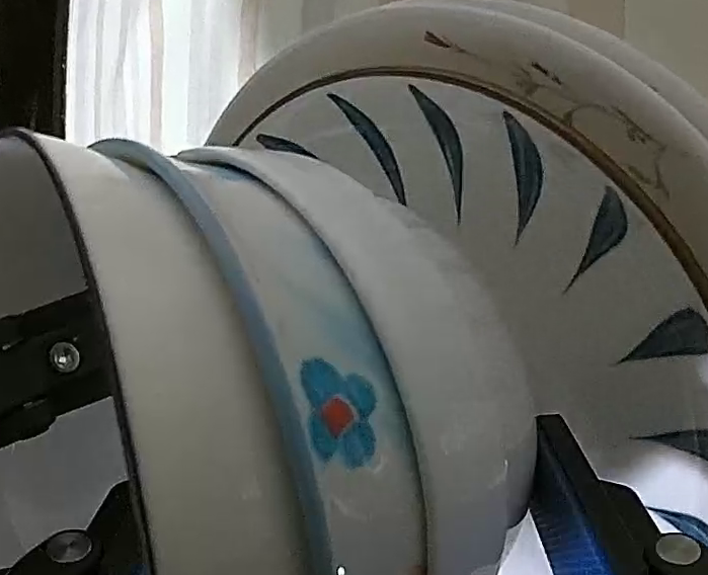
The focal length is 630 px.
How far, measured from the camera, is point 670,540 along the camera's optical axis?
76 mm

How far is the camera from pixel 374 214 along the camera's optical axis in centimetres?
9.8

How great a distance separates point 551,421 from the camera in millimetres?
109

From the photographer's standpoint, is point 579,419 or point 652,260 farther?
point 579,419

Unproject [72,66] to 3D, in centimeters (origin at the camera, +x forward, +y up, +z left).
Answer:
(38.3, 15.1, 19.6)

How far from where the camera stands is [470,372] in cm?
9.0

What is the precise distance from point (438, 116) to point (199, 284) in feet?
0.25

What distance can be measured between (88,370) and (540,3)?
133 millimetres

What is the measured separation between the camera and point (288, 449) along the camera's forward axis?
0.222ft

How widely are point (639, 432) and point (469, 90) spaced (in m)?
0.08

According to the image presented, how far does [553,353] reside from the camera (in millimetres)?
134

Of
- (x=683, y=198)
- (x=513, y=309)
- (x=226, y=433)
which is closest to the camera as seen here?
(x=226, y=433)

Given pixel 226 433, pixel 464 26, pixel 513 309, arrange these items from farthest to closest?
pixel 513 309, pixel 464 26, pixel 226 433

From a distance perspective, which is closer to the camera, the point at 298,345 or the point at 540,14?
the point at 298,345

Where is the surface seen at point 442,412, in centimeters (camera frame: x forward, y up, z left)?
(8.3, -1.7, -1.2)

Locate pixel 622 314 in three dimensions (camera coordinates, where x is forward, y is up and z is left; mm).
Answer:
(115, -6, -52)

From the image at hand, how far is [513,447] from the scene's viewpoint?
0.309 feet

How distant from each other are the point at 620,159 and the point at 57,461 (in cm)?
14.7

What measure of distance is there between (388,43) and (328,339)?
8.1 centimetres

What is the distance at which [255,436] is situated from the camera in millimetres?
66

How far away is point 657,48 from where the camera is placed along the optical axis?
12.3 cm

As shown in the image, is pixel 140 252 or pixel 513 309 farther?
pixel 513 309
